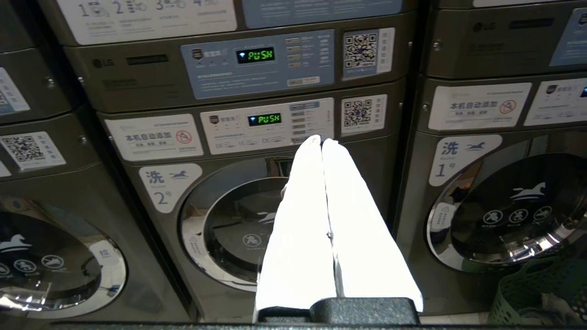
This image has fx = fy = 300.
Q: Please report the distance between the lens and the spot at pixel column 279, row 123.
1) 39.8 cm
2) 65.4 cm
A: 2
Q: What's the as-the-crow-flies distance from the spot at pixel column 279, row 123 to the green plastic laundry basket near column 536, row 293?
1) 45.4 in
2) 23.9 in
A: 1
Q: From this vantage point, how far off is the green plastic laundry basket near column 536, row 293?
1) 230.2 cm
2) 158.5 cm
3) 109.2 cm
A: 3
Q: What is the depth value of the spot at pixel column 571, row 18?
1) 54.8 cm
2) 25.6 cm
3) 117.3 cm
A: 1
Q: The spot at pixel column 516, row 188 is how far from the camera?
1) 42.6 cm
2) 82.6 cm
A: 2
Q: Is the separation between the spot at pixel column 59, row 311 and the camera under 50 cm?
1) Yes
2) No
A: 2
